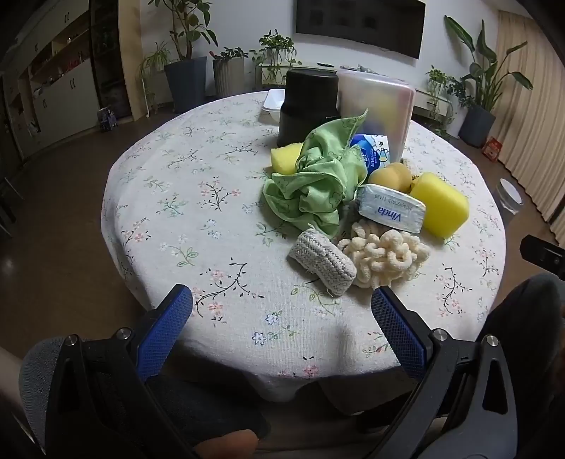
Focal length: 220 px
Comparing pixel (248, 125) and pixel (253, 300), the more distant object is pixel (248, 125).
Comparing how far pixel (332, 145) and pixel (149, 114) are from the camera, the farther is pixel (149, 114).
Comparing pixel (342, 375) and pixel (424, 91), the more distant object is pixel (424, 91).
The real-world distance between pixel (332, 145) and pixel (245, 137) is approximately 19 centimetres.
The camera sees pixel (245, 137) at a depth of 32 centimetres.
